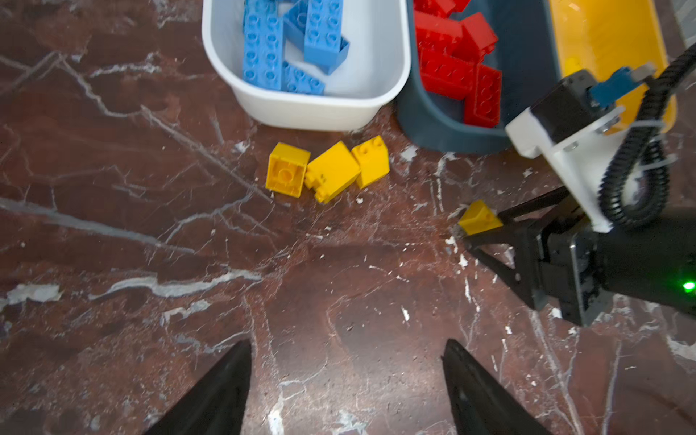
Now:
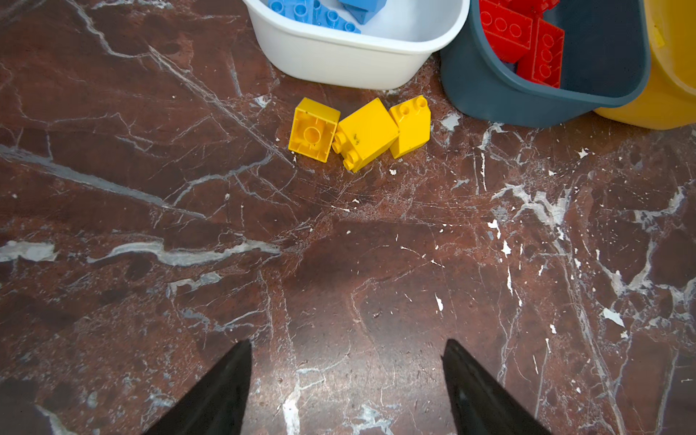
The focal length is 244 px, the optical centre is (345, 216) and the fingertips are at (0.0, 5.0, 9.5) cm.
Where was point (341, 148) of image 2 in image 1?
[312, 184]
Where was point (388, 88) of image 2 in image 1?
[352, 129]
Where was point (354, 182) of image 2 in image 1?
[326, 211]
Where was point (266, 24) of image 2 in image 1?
[240, 92]
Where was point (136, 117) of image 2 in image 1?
[130, 168]
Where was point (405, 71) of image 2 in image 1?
[363, 117]
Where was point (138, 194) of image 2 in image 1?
[133, 235]
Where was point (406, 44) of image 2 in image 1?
[358, 101]
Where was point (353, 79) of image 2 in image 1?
[320, 125]
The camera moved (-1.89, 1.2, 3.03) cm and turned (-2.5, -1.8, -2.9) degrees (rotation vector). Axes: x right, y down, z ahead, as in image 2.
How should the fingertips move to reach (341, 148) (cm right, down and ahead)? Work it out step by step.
Same point in image 1: (312, 184)
Lens distortion: small, but non-square pixels can throw off triangulation
Depth ~ 19.6 cm
Right of the camera ~ -0.3 cm
Down from the camera ~ -5.1 cm
From the fingertips = (right, down, depth) - fingertips = (-0.3, -5.1, 19.6) - (0.0, 5.0, 9.5) = (-0.3, -10.1, 10.1) cm
Between the fingers? no
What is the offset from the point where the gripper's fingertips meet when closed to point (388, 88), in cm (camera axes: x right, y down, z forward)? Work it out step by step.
Same point in image 1: (352, 129)
Lens distortion: small
Without the rotation = (352, 129) rotated by (2.5, 1.8, 2.9) degrees = (365, 117)
Disparity in y = 117 - 88 = 29 px
Pixels from centre = 117 - 216 = -99 px
Depth = (focal length * move down - pixels from centre * move ahead) / disparity = (244 * 1.2 - (-99) * 3.03) / 29 = (292.8 - (-299.97)) / 29 = 592.77 / 29 = 20.4 cm
Right of the camera ~ 3.6 cm
Down from the camera ~ -10.0 cm
From the fingertips = (right, down, depth) - fingertips = (3.6, -10.0, 20.4) - (0.0, 5.0, 9.5) = (3.6, -15.0, 10.9) cm
Between the fingers? no
